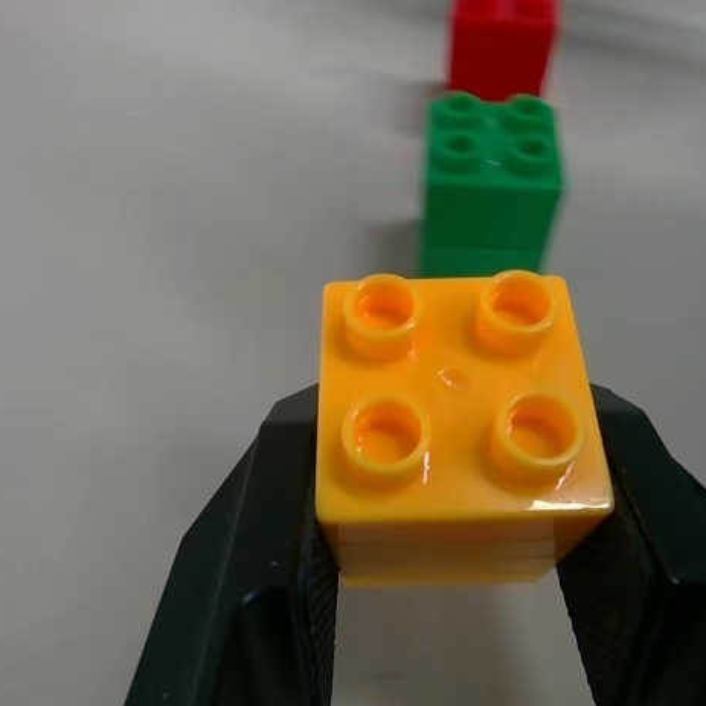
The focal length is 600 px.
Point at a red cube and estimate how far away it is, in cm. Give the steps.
Pixel: (499, 37)
Opposite edges: (450, 51), (551, 51)
Span in the image = 551 - 450 = 101 px
Real span: about 3.0 cm
Distance = focal length * real span / span in the image = 600 * 3.0 / 101 = 17.8 cm
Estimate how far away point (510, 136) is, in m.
0.14
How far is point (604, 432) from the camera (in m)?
0.07
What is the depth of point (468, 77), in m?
0.18
